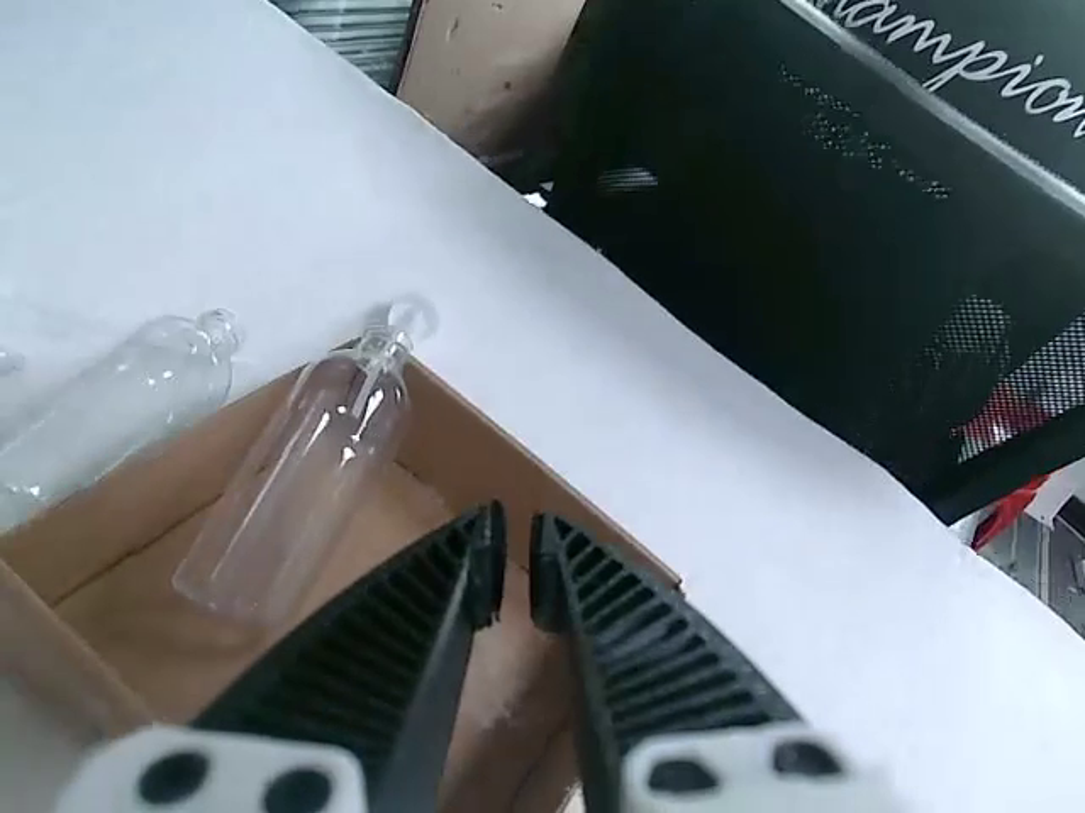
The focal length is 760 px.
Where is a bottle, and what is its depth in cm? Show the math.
Location: (258, 554)
Edges: (259, 441), (358, 503)
Size in pixels = √((358 - 259)² + (503 - 441)²) = 117 px
True size ≈ 4.5 cm
Depth = focal length · true size / size in pixels = 760 · 4.5 / 117 = 29.2 cm
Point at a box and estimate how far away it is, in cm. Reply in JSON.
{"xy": [119, 630], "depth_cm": 24.9}
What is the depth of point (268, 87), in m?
0.476
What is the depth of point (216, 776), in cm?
6.9
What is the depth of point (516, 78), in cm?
150.5
